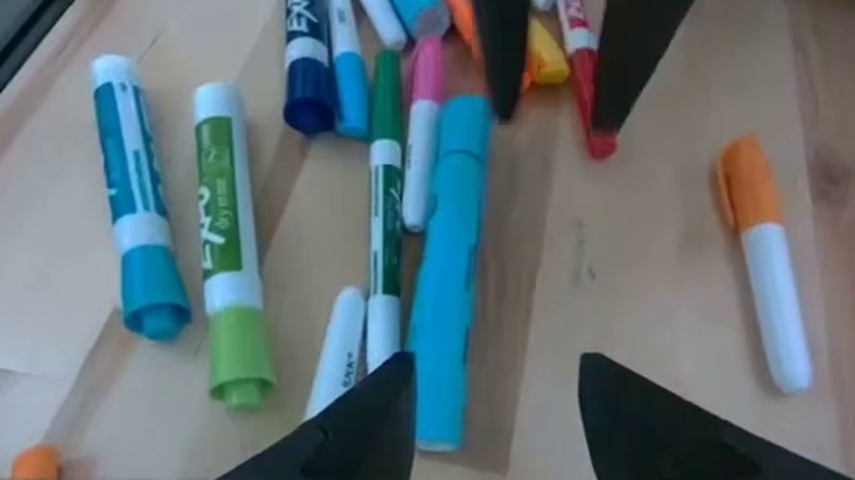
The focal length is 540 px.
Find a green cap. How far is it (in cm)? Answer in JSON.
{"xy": [242, 382], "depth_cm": 14.5}
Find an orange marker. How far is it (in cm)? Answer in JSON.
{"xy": [750, 201], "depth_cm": 16.8}
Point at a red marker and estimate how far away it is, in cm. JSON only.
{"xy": [579, 36], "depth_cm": 20.8}
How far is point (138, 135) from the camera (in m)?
0.185
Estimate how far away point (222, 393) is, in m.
0.145
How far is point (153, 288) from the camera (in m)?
0.157
